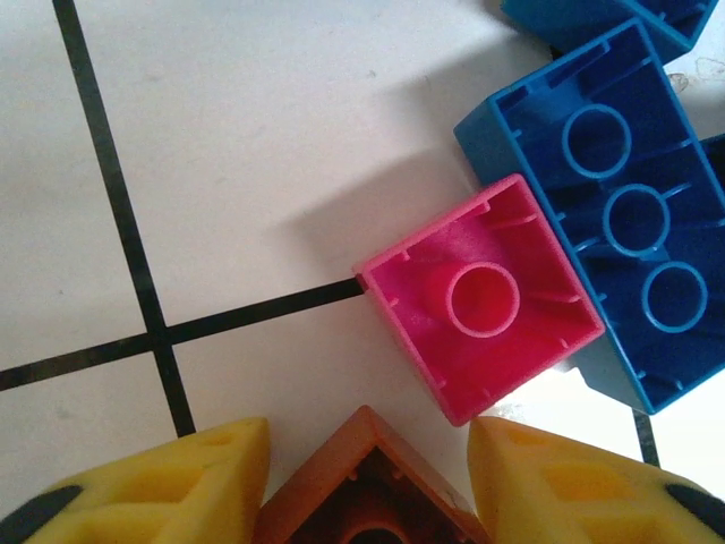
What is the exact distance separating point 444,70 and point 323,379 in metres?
0.071

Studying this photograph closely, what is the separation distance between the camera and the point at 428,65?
0.096m

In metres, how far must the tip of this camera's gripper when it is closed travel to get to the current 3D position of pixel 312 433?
0.012

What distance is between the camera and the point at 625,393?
87 mm

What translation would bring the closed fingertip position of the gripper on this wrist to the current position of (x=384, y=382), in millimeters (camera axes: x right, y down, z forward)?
(4, -11, 3)

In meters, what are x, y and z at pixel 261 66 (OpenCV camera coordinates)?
(-0.021, -0.043, 0.092)

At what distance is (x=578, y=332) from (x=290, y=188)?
0.062m

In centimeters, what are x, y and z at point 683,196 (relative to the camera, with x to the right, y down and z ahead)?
(6.2, -1.5, 8.5)

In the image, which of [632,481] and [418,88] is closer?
[632,481]

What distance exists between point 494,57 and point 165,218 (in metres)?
0.078

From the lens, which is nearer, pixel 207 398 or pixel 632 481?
pixel 632 481

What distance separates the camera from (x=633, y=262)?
8.6cm

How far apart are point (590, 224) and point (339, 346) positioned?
0.055 meters

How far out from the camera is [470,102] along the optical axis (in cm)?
9.7

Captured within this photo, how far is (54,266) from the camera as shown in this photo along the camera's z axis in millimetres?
89

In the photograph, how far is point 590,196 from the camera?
8.5cm

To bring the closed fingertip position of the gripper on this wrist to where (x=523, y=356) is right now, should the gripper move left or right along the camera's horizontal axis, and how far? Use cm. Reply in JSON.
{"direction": "right", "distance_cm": 2.9}

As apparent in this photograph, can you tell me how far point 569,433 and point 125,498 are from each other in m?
0.091

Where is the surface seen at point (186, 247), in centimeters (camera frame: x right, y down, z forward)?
(-3.6, -0.6, 9.2)

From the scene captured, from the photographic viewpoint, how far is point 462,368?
0.089 meters

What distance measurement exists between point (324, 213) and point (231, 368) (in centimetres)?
3.8

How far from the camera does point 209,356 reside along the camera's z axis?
9.3 cm

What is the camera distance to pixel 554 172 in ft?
0.273

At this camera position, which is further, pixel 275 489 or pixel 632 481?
pixel 275 489
